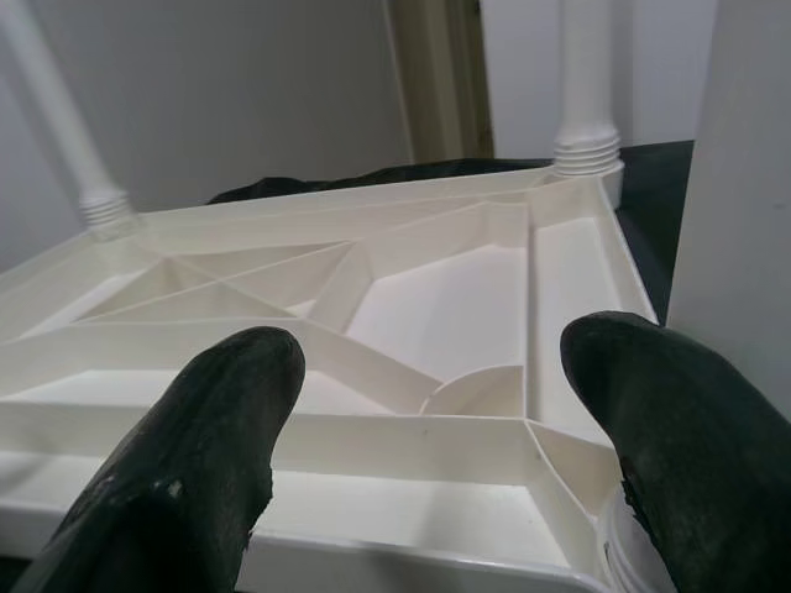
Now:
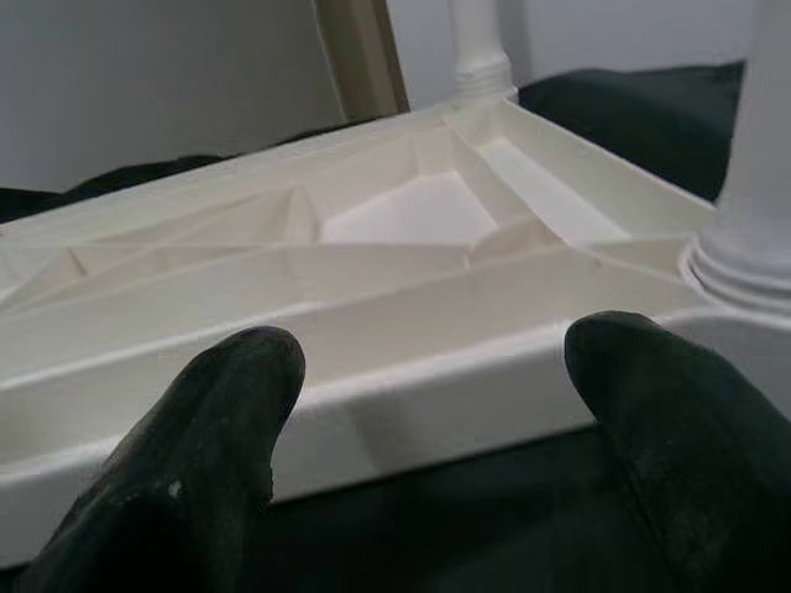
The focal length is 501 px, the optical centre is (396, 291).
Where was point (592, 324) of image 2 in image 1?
on the gripper
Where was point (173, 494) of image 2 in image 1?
on the gripper
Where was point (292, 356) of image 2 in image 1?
on the gripper
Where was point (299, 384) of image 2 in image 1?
on the gripper
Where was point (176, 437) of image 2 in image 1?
on the gripper
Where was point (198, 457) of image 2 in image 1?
on the gripper
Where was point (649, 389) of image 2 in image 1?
on the gripper
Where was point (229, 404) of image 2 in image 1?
on the gripper
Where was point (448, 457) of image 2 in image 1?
out of view
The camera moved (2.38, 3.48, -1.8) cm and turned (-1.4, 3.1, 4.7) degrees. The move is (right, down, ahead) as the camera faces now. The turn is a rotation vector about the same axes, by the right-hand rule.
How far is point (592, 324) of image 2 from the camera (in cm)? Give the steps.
Match in image 1: it moves with the camera, so can't triangulate
Depth by eye ~ 9.5 cm
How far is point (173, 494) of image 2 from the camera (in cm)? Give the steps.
Match in image 1: it moves with the camera, so can't triangulate
Depth by eye ~ 5.8 cm
